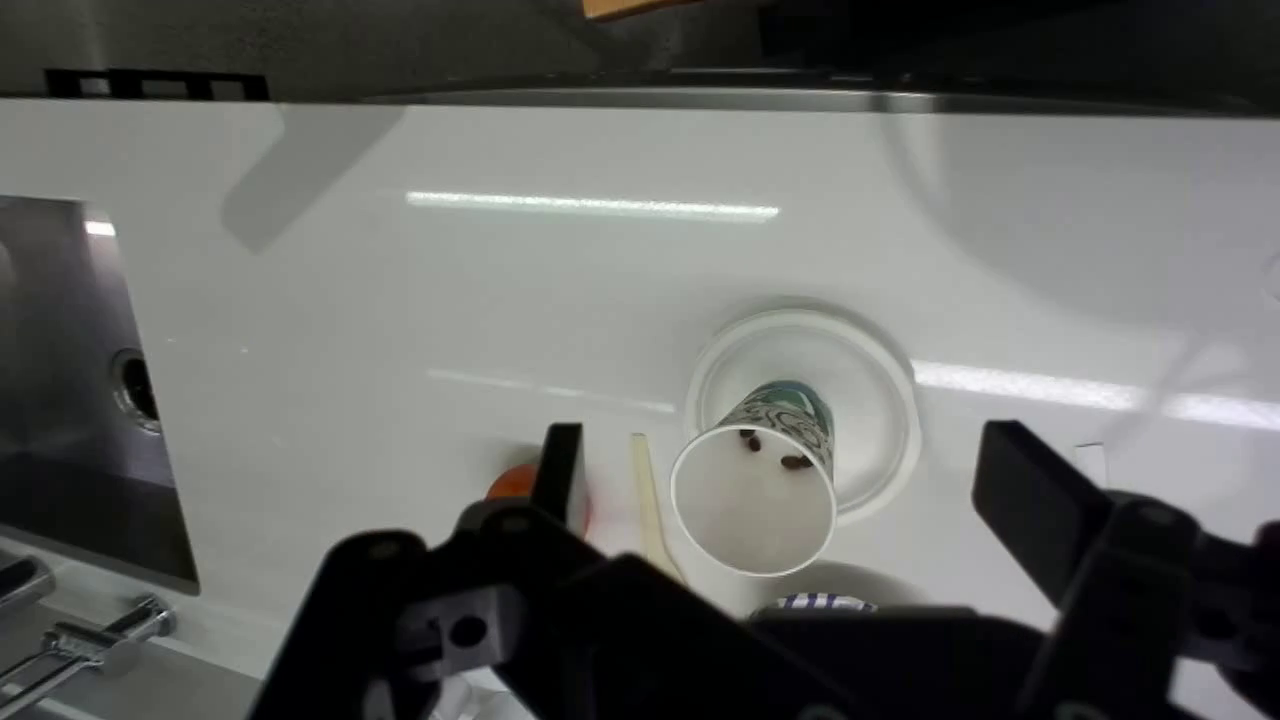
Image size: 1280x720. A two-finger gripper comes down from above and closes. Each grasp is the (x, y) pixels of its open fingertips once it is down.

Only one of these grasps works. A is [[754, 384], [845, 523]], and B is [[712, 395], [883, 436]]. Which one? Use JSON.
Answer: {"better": "A", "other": "slips"}

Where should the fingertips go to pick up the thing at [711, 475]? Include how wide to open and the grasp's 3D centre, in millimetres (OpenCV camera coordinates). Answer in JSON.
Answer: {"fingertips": [[690, 421], [854, 471]], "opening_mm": 90, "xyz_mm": [68, 44, 393]}

